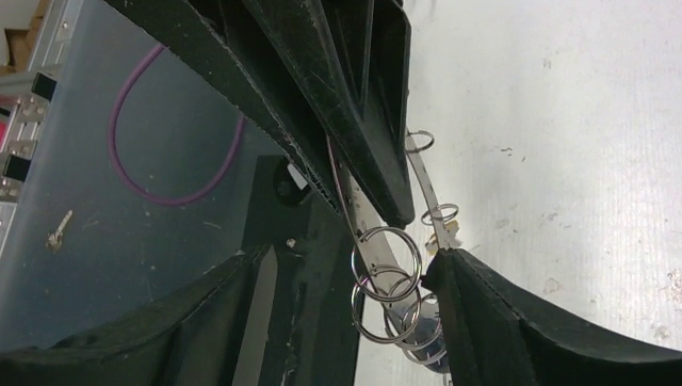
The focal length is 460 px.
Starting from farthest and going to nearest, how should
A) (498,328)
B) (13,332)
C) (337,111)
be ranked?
1. (13,332)
2. (337,111)
3. (498,328)

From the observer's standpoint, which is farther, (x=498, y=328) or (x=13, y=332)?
(x=13, y=332)

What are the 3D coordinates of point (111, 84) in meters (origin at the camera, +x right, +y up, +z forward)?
(-0.299, 0.141, 0.619)

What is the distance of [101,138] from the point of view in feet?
1.950

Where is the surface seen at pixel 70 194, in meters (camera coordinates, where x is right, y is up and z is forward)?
(-0.334, -0.002, 0.585)

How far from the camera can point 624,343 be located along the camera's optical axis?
0.072 metres

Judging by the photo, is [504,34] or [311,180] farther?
[504,34]

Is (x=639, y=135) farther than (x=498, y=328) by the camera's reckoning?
Yes

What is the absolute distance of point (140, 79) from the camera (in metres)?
0.597

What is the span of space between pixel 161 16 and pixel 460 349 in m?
0.121

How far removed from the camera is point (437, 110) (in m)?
0.412

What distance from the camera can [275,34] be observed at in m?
0.125

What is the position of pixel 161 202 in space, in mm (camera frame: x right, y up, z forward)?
(-196, -10, 516)

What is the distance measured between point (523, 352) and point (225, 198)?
0.430 metres

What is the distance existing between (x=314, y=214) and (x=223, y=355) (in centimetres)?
32.4

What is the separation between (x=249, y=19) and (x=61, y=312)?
523 mm

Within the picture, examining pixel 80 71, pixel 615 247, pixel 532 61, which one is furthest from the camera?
pixel 80 71

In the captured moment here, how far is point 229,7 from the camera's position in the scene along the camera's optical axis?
0.434 feet

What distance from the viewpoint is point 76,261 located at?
0.545 meters

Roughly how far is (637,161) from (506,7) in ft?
0.593

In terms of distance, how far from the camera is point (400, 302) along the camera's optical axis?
142 millimetres

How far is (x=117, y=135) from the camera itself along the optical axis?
1.911 feet

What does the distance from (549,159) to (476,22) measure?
0.493 feet
